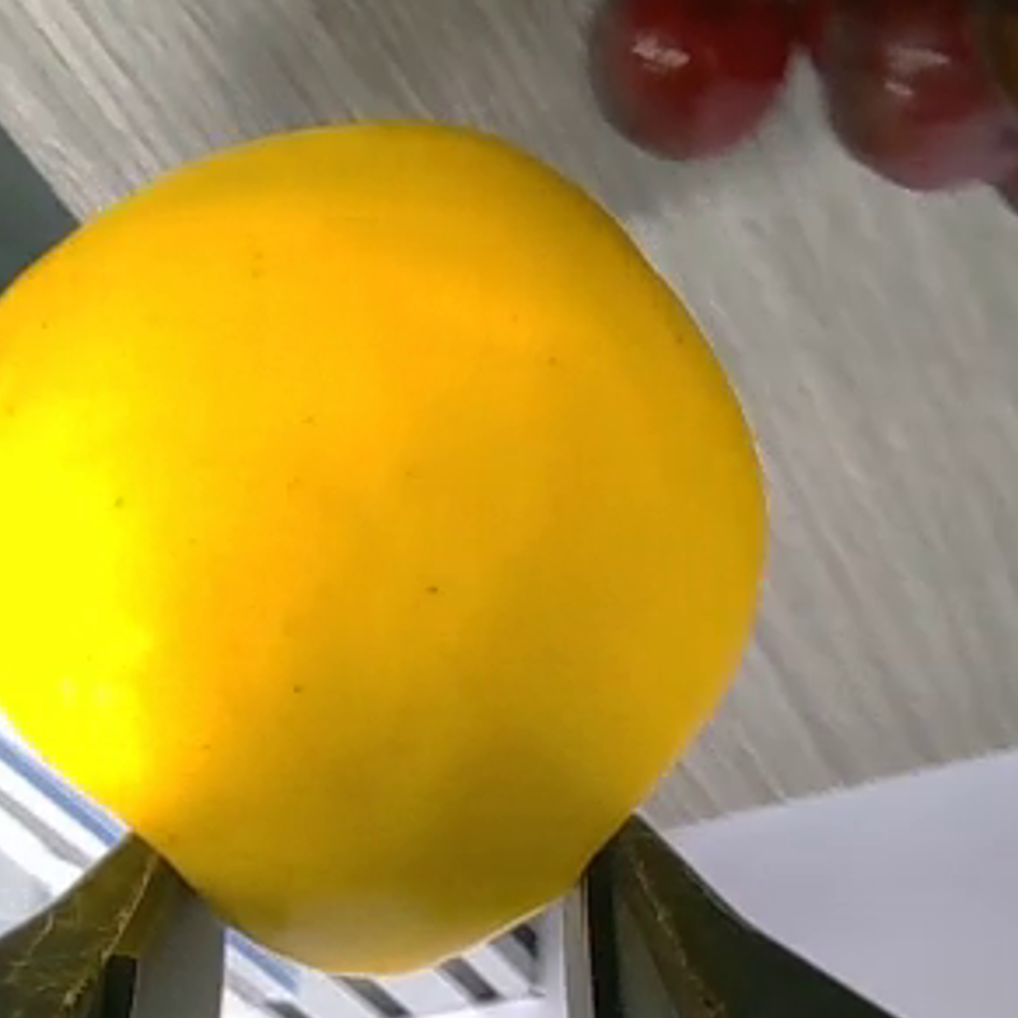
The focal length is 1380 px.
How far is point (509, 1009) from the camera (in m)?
0.381
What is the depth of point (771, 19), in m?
0.117
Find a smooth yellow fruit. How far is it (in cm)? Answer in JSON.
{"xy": [344, 522], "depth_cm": 10.7}
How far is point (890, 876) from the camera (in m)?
0.339
